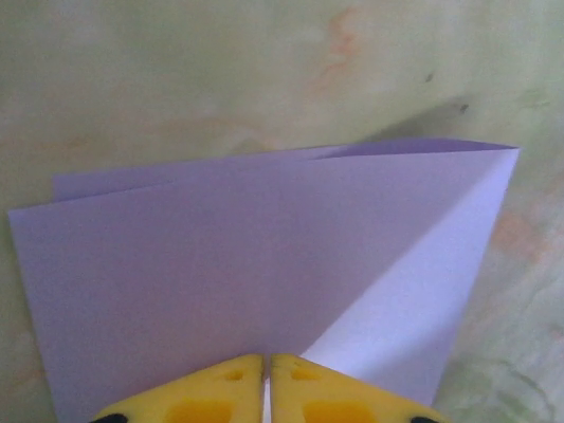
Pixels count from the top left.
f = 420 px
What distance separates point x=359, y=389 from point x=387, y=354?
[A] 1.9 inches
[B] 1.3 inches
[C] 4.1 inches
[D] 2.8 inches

A

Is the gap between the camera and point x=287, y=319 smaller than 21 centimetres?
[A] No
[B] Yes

B

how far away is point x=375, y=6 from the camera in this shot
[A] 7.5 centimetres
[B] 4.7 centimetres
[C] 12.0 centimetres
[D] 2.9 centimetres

A

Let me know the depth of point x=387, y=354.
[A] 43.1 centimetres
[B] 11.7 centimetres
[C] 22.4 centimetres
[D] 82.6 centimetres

B

